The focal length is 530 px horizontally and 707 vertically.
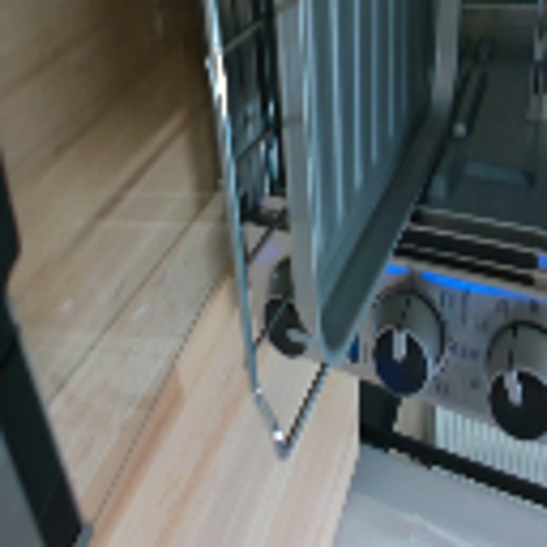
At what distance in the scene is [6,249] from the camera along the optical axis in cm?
17.8

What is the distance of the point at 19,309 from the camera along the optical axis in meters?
0.190

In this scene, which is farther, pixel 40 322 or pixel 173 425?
pixel 173 425

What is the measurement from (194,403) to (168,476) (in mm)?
35

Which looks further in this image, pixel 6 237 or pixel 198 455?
pixel 198 455

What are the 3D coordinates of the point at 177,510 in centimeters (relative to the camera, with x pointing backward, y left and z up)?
(-31.8, 5.8, -10.7)

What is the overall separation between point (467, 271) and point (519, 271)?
25 millimetres

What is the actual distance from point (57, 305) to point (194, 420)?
13.8 cm

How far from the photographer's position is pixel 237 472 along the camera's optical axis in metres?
0.387

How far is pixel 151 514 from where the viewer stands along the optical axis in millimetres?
295

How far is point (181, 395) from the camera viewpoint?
30.8 cm

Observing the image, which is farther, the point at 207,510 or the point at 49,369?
the point at 207,510

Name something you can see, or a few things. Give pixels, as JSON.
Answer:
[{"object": "tray bars", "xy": [373, 96]}]

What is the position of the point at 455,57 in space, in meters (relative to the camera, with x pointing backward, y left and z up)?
(-0.323, -0.110, 0.098)

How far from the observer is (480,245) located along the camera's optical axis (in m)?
0.284

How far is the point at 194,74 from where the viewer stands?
0.274 metres

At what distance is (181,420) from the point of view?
0.312 metres

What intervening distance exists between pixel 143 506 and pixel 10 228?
0.153 meters
